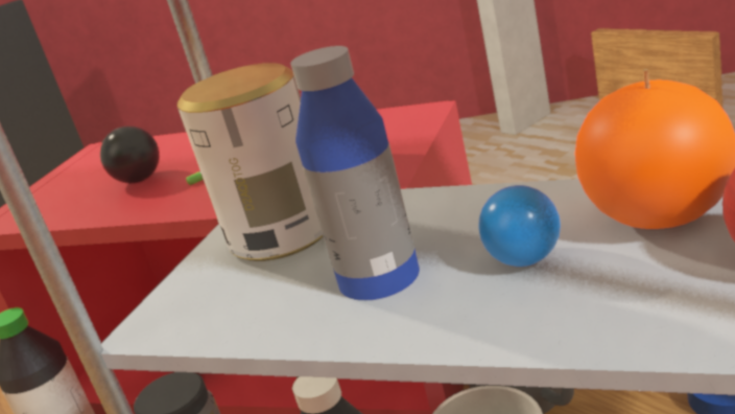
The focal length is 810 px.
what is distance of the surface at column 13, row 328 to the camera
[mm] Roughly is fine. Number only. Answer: 746
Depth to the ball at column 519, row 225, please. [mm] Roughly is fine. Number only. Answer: 417
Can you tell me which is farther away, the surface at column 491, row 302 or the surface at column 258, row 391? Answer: surface at column 258, row 391
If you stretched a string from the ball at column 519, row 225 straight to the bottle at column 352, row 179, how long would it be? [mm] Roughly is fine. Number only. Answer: 89
